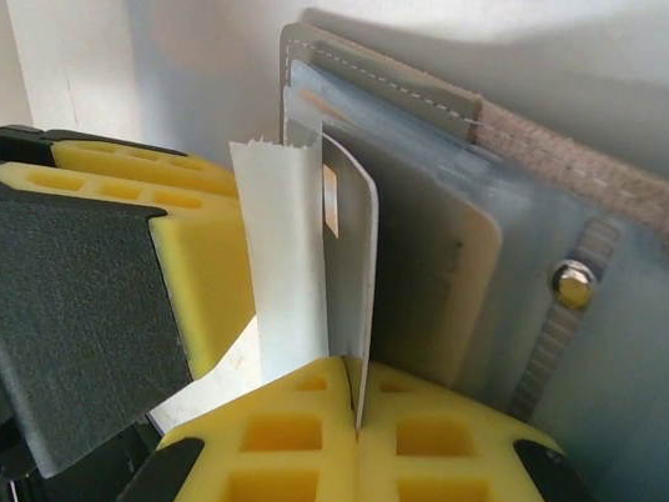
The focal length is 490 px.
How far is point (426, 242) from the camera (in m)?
0.086
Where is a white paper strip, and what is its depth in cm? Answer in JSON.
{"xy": [277, 260], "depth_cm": 10.9}
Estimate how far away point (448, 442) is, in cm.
7.1
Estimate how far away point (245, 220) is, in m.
0.107
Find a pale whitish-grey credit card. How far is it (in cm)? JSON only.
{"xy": [352, 260], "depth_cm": 9.3}
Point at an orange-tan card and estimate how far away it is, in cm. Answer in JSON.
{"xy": [448, 285], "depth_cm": 8.5}
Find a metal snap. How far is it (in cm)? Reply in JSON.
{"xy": [569, 280], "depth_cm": 6.7}
